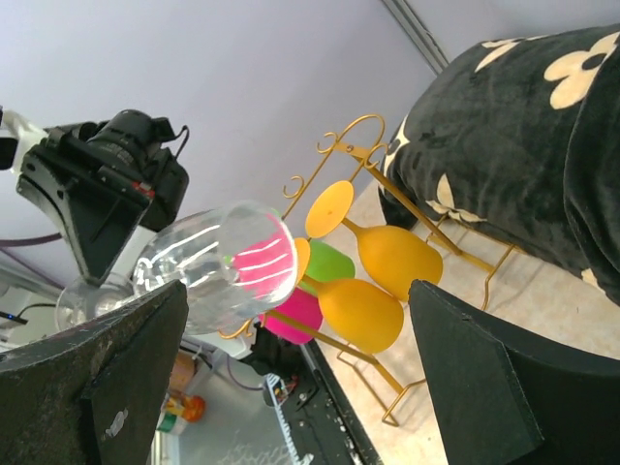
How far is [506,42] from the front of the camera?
60.3 centimetres

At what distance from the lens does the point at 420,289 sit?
0.136 meters

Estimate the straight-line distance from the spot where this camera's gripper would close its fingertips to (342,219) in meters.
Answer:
0.252

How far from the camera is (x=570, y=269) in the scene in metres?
0.488

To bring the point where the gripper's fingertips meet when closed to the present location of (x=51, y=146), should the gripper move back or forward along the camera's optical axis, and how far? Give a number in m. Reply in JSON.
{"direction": "forward", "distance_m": 0.163}

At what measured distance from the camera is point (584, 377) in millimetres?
58

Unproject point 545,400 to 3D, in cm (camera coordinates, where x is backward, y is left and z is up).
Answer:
(-6.7, -4.2, -2.9)

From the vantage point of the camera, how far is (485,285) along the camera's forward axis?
61.3 centimetres

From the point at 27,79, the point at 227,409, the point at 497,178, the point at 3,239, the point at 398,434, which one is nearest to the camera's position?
the point at 497,178

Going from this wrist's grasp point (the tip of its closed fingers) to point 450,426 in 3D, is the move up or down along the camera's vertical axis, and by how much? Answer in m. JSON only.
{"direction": "down", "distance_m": 0.035}

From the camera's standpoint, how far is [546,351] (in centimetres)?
7.8

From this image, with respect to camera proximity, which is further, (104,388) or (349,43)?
(349,43)

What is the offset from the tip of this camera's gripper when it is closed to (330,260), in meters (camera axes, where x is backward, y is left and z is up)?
(-0.411, -0.034, -0.016)

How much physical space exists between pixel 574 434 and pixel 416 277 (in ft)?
1.325

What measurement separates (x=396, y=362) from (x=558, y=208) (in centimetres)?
36.6

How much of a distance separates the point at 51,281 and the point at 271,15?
0.790 m

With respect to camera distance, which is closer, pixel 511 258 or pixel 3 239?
pixel 511 258

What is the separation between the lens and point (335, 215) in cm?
41.1

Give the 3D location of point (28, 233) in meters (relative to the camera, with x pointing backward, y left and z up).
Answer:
(-0.823, 0.617, 0.004)

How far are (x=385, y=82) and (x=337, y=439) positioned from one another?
80.9 cm

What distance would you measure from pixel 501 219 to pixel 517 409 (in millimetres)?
515

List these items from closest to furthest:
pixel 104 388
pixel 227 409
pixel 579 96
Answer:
pixel 104 388 → pixel 579 96 → pixel 227 409

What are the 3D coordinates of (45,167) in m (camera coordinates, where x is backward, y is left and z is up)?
(-0.305, 0.215, 0.056)

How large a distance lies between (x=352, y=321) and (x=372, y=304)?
1.27 inches

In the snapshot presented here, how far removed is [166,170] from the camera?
1.495ft

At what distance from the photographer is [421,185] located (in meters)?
0.655

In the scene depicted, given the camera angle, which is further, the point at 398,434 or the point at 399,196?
the point at 398,434
